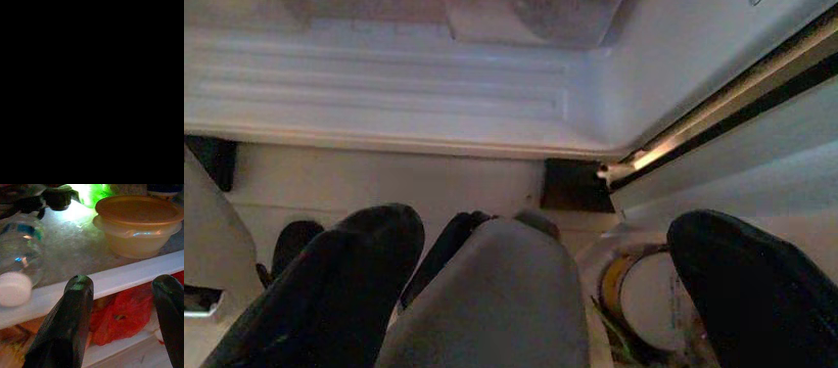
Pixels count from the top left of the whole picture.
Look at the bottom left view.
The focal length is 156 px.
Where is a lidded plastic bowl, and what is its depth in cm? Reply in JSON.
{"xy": [136, 224], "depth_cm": 19.6}
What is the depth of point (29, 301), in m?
0.151
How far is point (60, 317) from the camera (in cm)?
6.2
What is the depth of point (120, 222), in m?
0.199
